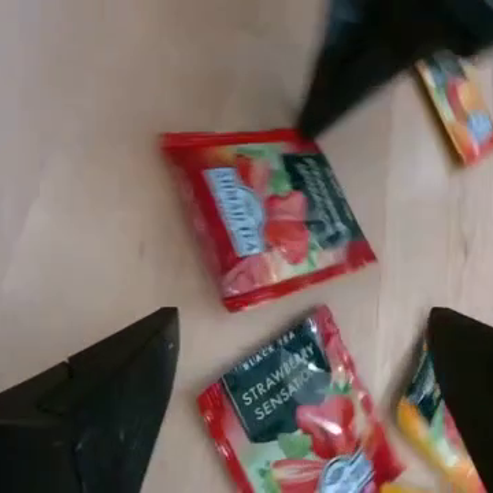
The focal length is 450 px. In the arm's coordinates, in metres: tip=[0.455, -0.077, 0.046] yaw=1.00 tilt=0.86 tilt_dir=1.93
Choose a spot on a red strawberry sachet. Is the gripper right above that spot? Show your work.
Red strawberry sachet: pixel (281, 238)
Where the gripper would land: (217, 342)
Error right in the picture: about 0.025 m
Error up in the picture: about 0.040 m
Picture right, in the arm's axes = (cos(yaw), sin(yaw)) = (cos(1.00), sin(1.00)) = (0.540, 0.841)
Picture up, in the arm's axes = (-sin(yaw), cos(yaw)) = (-0.841, 0.540)
Move = error right * picture right + error up * picture up = 0.025 * (0.540, 0.841) + 0.040 * (-0.841, 0.540) = (-0.020, 0.043) m
Goal = tip + move = (0.455, -0.077) + (-0.020, 0.043) = (0.435, -0.034) m
Length of the move = sqrt((-0.020)^2 + 0.043^2) = 0.047 m
Lined up (within 0.02 m)? 0.047 >= 0.02, so no
